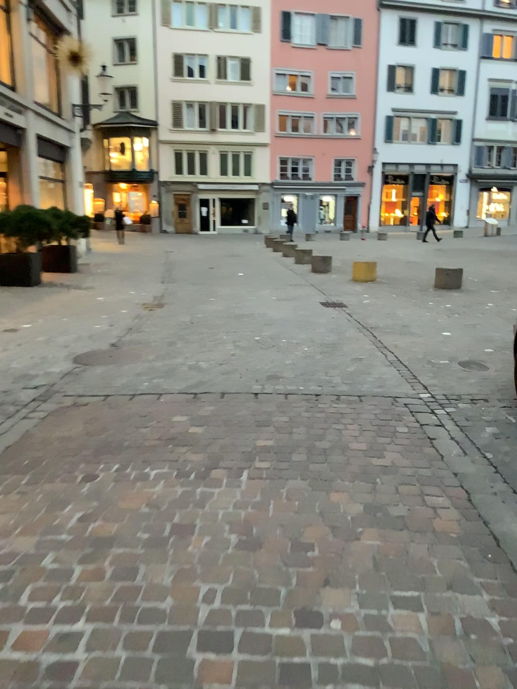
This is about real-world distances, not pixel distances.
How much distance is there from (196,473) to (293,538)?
31.3 inches

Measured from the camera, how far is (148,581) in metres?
2.11

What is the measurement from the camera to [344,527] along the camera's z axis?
2.50m

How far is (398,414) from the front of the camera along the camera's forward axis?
3.99 meters

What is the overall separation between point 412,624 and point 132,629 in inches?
36.3

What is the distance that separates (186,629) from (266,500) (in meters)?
0.94

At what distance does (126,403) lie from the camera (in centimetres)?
423

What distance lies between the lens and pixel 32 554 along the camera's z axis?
231cm

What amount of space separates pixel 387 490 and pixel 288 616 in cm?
111

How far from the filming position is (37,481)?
9.91 ft

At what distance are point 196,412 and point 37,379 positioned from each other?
5.37 feet

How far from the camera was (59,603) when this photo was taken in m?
2.00

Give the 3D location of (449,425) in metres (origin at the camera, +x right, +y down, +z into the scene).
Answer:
(1.28, 0.59, 3.80)

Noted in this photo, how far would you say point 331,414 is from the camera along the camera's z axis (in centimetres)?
396

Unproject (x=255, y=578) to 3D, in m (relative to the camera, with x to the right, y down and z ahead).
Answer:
(-0.01, 0.90, 2.12)

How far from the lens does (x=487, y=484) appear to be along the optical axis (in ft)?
9.68

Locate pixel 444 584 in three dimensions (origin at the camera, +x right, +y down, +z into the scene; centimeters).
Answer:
(69, 92, 212)

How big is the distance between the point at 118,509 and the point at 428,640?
148 cm
